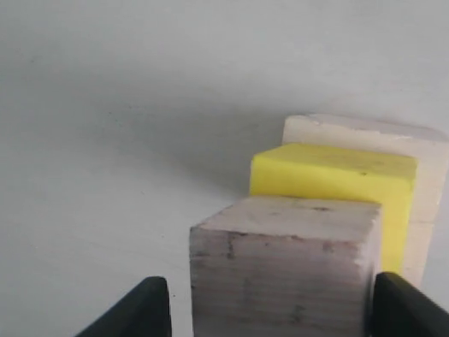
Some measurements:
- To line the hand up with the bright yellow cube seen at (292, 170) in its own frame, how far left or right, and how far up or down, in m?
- You'd move 0.009 m right and 0.024 m up.
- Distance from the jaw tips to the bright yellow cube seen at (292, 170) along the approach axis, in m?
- Approx. 0.050 m.
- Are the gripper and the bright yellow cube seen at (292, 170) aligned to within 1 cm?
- No
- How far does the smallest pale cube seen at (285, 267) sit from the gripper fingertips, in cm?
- Close to 1.4 cm.
